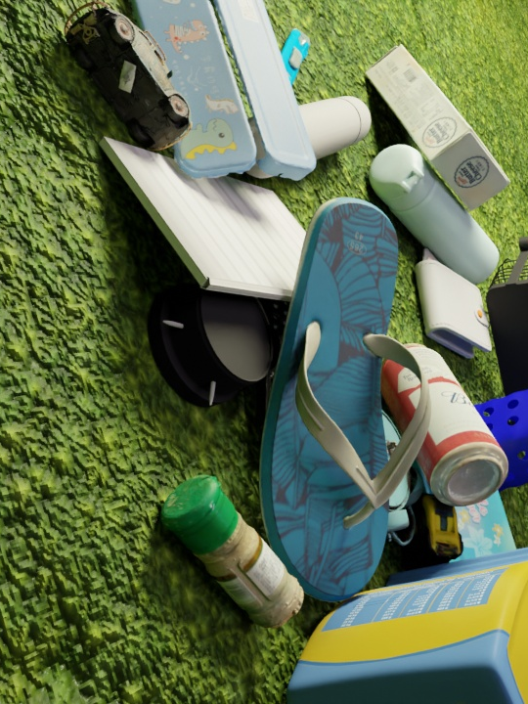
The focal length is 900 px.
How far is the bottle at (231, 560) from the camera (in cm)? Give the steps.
Edge pixels: (176, 487), (295, 614)
Real size across the line of sight ≈ 11.0 cm
Size in the image = √((295 − 176)² + (614 − 487)²) = 174 px
Depth = focal length × real size ÷ size in the image = 900 × 11.0 ÷ 174 = 56.9 cm
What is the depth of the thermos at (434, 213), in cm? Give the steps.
Edge pixels: (380, 151), (485, 279)
Real size across the line of sight ≈ 19.2 cm
Size in the image = √((485 − 380)² + (279 − 151)²) = 166 px
Depth = focal length × real size ÷ size in the image = 900 × 19.2 ÷ 166 = 104.1 cm
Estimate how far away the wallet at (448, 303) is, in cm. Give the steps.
Edge pixels: (430, 251), (448, 349)
Real size across the line of sight ≈ 11.6 cm
Size in the image = √((448 − 430)² + (349 − 251)²) = 100 px
Depth = focal length × real size ÷ size in the image = 900 × 11.6 ÷ 100 = 104.4 cm
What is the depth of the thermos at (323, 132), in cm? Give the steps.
Edge pixels: (246, 171), (368, 132)
Real size across the line of sight ≈ 12.1 cm
Size in the image = √((368 − 246)² + (171 − 132)²) = 128 px
Depth = focal length × real size ÷ size in the image = 900 × 12.1 ÷ 128 = 85.1 cm
